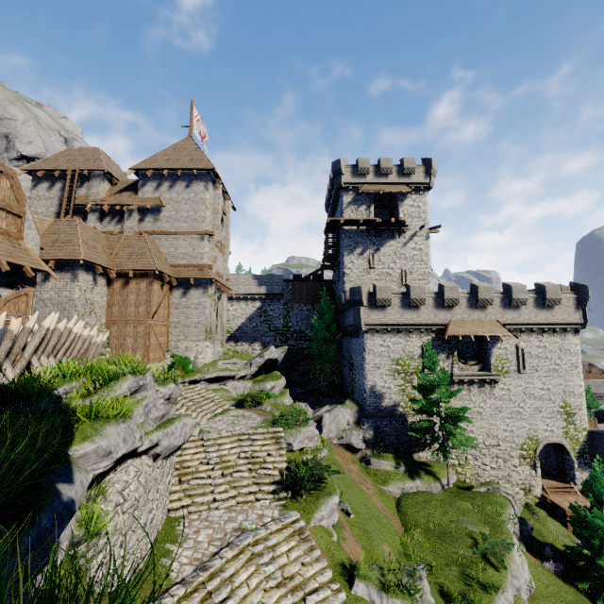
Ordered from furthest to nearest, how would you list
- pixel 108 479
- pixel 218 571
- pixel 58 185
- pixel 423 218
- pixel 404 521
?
pixel 423 218, pixel 58 185, pixel 404 521, pixel 218 571, pixel 108 479

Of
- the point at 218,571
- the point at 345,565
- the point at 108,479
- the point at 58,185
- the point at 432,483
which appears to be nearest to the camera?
the point at 108,479

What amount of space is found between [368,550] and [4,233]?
21443mm

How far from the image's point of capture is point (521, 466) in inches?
1022

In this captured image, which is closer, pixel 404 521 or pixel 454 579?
pixel 454 579

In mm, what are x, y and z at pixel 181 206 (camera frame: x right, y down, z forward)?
(-9942, -7915, 24953)

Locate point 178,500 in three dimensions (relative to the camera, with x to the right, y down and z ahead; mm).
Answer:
(-4868, 7853, 11938)

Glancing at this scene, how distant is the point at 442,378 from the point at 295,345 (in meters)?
20.8

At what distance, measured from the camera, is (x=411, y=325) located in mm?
26891

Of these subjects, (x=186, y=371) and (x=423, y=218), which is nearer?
(x=186, y=371)

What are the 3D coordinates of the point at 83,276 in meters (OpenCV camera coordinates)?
(-13.50, -1.54, 18.66)

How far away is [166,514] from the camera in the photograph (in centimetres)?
1120

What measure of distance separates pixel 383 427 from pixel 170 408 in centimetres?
1861

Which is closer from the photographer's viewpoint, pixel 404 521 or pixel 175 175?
pixel 404 521

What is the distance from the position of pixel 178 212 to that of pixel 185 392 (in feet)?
47.5

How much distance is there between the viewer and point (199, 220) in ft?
81.5

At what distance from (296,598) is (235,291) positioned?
3408 centimetres

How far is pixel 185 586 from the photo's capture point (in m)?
8.14

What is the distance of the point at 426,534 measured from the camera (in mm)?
17688

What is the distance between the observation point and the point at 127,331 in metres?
20.7

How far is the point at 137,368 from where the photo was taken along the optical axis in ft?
34.8

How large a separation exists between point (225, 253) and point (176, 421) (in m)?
20.0

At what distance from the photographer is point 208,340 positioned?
24.1 m
